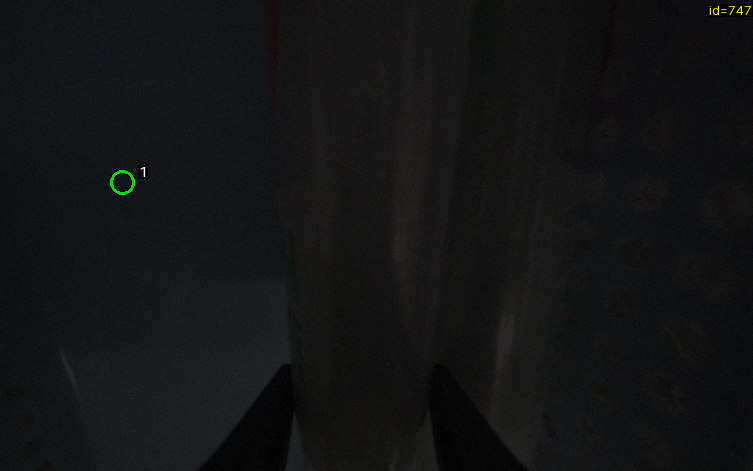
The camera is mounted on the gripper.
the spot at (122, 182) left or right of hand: Left.
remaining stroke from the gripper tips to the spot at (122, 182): 46 millimetres.
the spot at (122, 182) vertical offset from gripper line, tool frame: Up by 55 millimetres.
